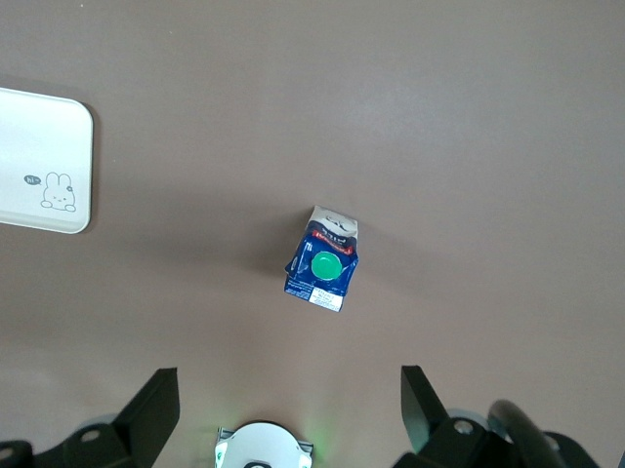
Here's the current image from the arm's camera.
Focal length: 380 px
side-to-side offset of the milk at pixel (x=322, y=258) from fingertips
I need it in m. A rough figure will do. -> right by 0.02
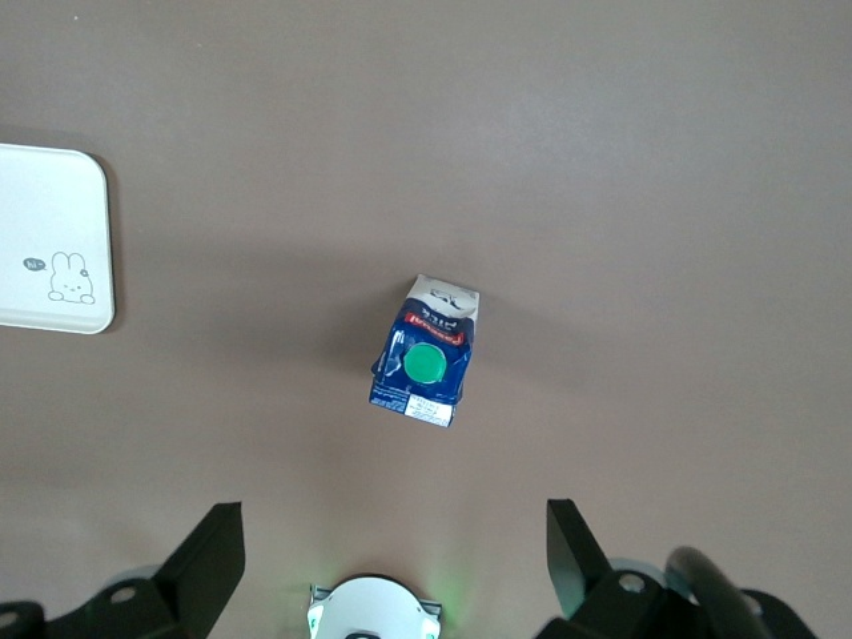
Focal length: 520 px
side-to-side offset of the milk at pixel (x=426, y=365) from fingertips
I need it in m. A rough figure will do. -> right by 0.01
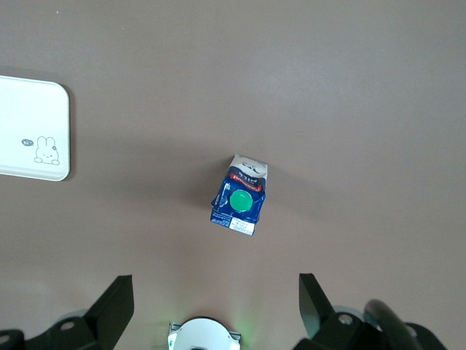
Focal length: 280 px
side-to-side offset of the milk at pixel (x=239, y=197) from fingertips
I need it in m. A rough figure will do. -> right by 0.02
